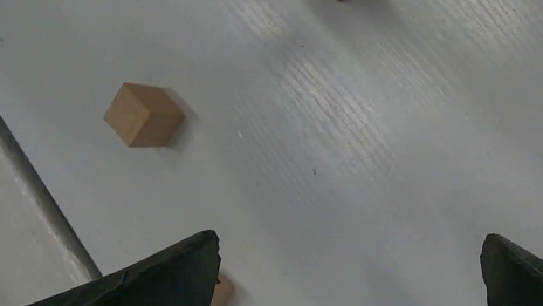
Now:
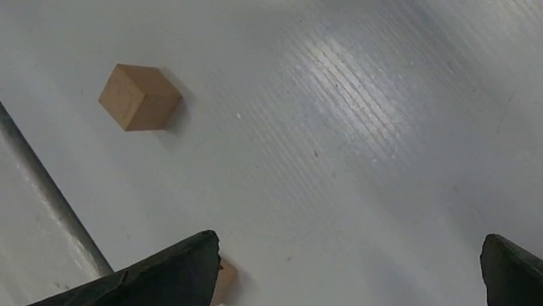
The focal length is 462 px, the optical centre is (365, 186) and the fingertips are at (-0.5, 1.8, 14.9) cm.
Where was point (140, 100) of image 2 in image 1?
[145, 117]
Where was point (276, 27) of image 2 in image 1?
[279, 52]
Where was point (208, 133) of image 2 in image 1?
[210, 150]
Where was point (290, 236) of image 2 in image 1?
[288, 251]
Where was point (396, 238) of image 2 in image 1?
[390, 252]
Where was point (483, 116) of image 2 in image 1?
[475, 138]
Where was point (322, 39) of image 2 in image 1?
[323, 63]
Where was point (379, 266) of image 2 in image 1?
[374, 280]
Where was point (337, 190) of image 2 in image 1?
[334, 207]
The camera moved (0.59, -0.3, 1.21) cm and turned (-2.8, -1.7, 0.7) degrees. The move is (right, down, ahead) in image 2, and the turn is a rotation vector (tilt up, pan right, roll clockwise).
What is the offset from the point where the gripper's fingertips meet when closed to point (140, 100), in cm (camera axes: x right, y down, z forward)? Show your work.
Same point in image 1: (145, 117)
Lens distortion: small
Corrected for the turn = (145, 117) rotated by (2.8, 1.7, -0.7) degrees = (159, 97)
Shift in x = 159 - 140 = 19 px
Pixels from centre = 159 - 365 = -206 px
Depth = (focal length * move right - pixels from centre * move ahead) / shift = (462 * 0.59 - (-206) * 1.21) / 19 = (272.58 - (-249.26)) / 19 = 521.84 / 19 = 27.5 cm
Right of the camera = (x - centre x) * depth / focal length = (140 - 365) * 27.5 / 462 = -13.4 cm
Down from the camera = (y - centre y) * depth / focal length = (100 - 186) * 27.5 / 462 = -5.1 cm
Offset = (right, down, depth) - fingertips = (-13.4, -5.1, 27.5) - (-0.5, 1.8, 14.9) = (-12.9, -6.9, 12.6) cm
Would the fingertips close on that exact spot? no
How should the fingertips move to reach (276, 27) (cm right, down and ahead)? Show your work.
Same point in image 1: (279, 52)
Lens distortion: small
Corrected for the turn = (279, 52) rotated by (2.8, 1.7, -0.7) degrees = (290, 29)
Shift in x = 290 - 276 = 14 px
Pixels from centre = 290 - 365 = -75 px
Depth = (focal length * move right - pixels from centre * move ahead) / shift = (462 * 0.59 - (-75) * 1.21) / 14 = (272.58 - (-90.75)) / 14 = 363.33 / 14 = 26.0 cm
Right of the camera = (x - centre x) * depth / focal length = (276 - 365) * 26.0 / 462 = -5.0 cm
Down from the camera = (y - centre y) * depth / focal length = (27 - 186) * 26.0 / 462 = -8.9 cm
Offset = (right, down, depth) - fingertips = (-5.0, -8.9, 26.0) - (-0.5, 1.8, 14.9) = (-4.5, -10.7, 11.1) cm
Would the fingertips close on that exact spot? no
